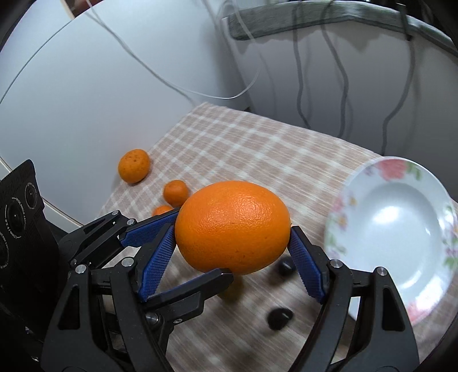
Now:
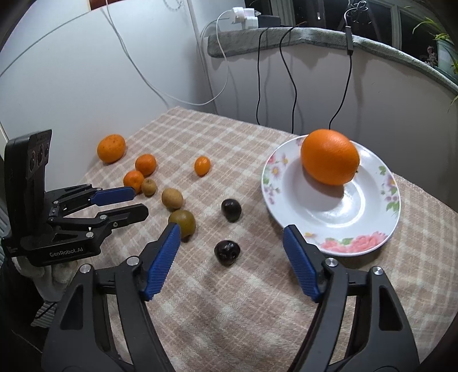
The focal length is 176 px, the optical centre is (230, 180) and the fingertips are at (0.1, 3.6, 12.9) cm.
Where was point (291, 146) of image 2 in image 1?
[360, 178]
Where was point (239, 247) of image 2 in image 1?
[293, 310]
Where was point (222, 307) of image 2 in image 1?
[269, 365]
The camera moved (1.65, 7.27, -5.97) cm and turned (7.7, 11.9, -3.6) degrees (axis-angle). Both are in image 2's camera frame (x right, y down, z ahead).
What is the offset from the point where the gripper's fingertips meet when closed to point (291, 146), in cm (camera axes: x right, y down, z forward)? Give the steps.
Match in image 1: (360, 178)
Lens distortion: noticeable, but triangulation still works here
With the camera's turn undone = (360, 178) rotated by (-7.7, -11.9, 3.6) degrees = (311, 207)
Shift in y = 207 - 146 = 61 px
Pixels from centre = 207 - 180 = 27 px
Depth = (focal length · move down - pixels from centre · move ahead) / shift = (176 · 7.27 - 27 · (-5.97)) / 61 = (1279.52 - (-161.19)) / 61 = 1440.71 / 61 = 23.6 cm
Right of the camera ≈ 8.6 cm
Down from the camera ≈ -4.9 cm
Offset = (right, down, depth) - fingertips = (8.6, -4.9, 23.6) - (0.1, 3.6, 12.9) = (8.5, -8.5, 10.7) cm
Between the fingers? no
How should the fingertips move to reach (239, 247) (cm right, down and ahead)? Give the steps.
Match in image 1: (293, 310)
Lens distortion: too large to triangulate
Estimated depth ≈ 16.4 cm
Right of the camera ≈ 0.9 cm
Down from the camera ≈ 6.6 cm
Offset = (right, down, depth) - fingertips = (0.9, 6.6, 16.4) - (0.1, 3.6, 12.9) = (0.8, 3.0, 3.5) cm
Between the fingers? no
